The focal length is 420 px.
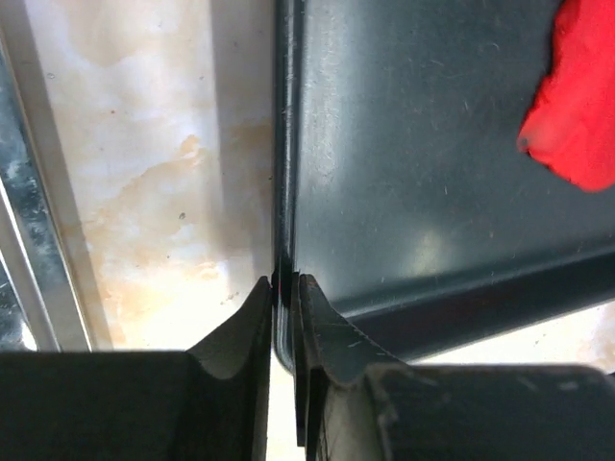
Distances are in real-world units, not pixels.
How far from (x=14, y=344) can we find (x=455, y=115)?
7.18 inches

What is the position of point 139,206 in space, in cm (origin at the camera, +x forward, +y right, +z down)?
(13.6, -5.6, -0.8)

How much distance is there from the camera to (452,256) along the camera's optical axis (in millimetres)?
205

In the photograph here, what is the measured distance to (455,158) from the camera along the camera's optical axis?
6.87 inches

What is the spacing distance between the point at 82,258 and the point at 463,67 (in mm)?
152

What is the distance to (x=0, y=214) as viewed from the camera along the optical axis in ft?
0.380

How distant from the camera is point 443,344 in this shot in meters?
0.206

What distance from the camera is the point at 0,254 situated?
12.2cm

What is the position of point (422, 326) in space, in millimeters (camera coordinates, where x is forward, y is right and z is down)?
(207, 56, 47)

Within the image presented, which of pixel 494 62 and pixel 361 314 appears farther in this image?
pixel 361 314

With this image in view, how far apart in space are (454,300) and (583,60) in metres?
0.120

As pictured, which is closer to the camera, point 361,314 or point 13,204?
point 13,204

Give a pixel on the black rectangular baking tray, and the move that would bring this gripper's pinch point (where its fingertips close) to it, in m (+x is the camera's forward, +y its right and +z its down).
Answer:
(412, 192), offset (0.026, 0.051, -0.035)

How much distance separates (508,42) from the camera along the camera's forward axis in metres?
0.156

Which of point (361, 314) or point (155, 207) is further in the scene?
point (361, 314)

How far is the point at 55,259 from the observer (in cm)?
12.5

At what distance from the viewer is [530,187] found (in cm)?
20.2

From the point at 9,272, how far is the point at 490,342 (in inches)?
10.39
